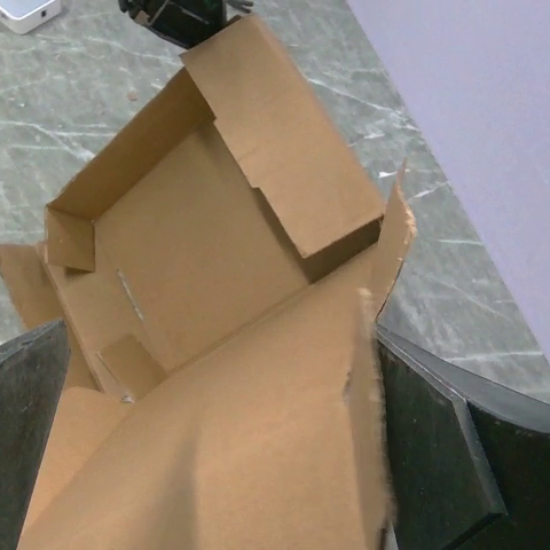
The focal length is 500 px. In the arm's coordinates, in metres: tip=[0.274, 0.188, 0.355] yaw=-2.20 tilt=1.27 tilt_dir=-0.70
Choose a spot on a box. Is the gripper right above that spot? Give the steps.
Box: pixel (213, 264)
Spot straight below the gripper: (144, 431)
Error right in the picture ≈ 0.046 m
Error up in the picture ≈ 0.137 m
Picture right, in the arm's axes = (cos(yaw), sin(yaw)) = (cos(-2.20), sin(-2.20)) = (-0.589, -0.808)
Picture up, in the arm's axes = (-sin(yaw), cos(yaw)) = (0.808, -0.589)
Move = error right × picture right + error up × picture up = 0.046 × (-0.589, -0.808) + 0.137 × (0.808, -0.589) = (0.084, -0.118) m
New position = tip + move = (0.274, 0.188) + (0.084, -0.118) = (0.358, 0.070) m
Distance to move = √(0.084² + (-0.118)²) = 0.145 m
Lined up (within 0.02 m)? 0.145 ≥ 0.02, so no
